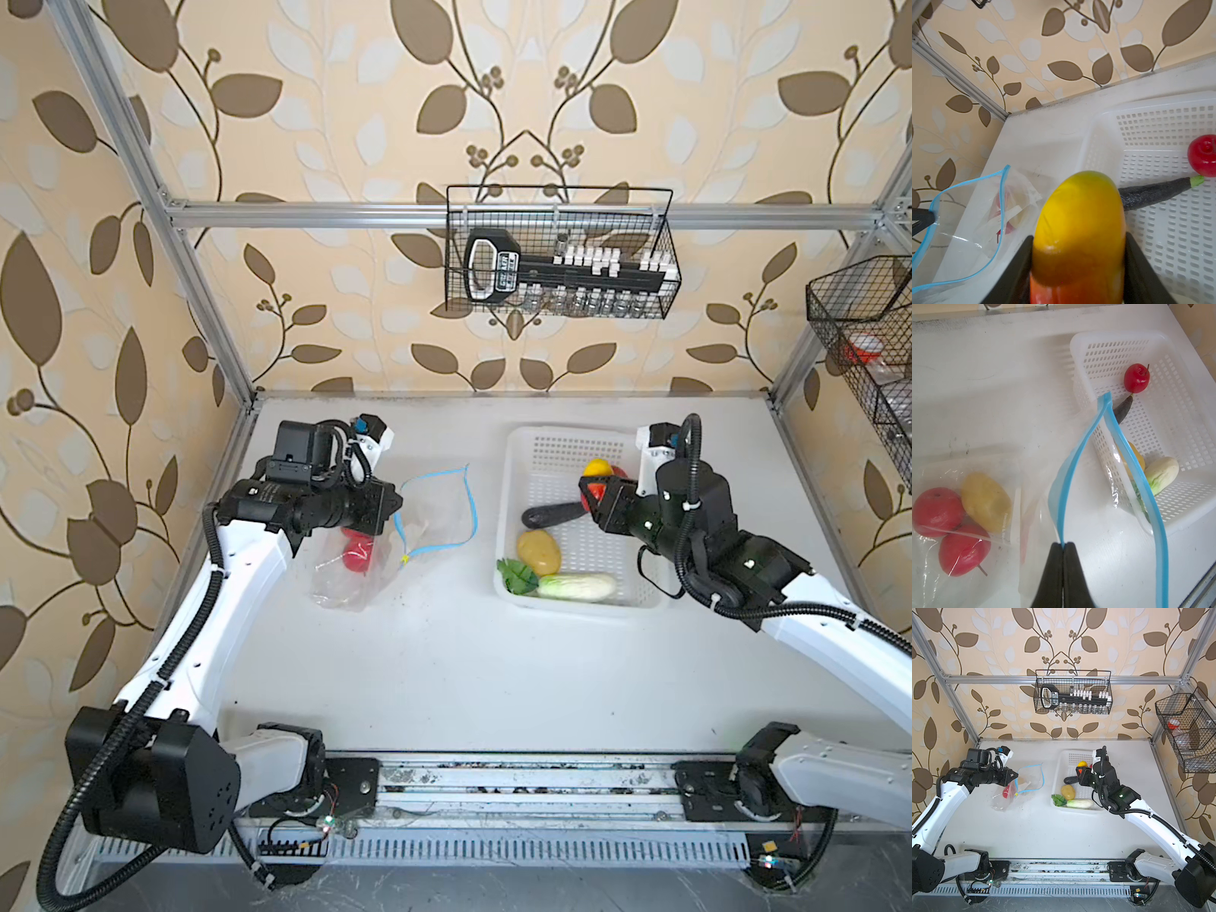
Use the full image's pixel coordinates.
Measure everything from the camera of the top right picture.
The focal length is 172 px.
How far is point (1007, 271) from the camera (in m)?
0.068
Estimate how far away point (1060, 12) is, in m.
0.425
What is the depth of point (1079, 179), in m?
0.091
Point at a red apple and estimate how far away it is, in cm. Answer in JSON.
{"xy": [1211, 155], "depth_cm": 25.6}
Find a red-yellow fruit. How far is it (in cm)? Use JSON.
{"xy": [1080, 228], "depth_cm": 7.4}
